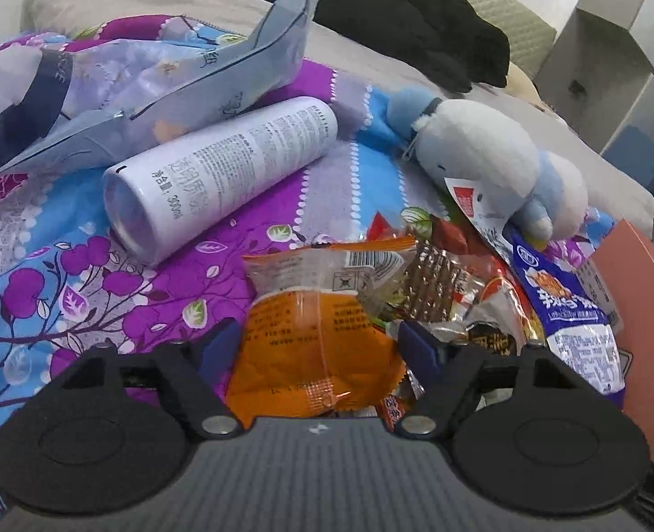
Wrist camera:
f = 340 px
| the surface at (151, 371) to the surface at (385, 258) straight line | 12.1 cm. |
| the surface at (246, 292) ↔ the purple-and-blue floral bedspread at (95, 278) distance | 8.5 cm. |
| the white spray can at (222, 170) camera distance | 17.5 cm. |
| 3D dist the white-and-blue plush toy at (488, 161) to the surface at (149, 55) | 31.0 cm. |
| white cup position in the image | Not visible. |
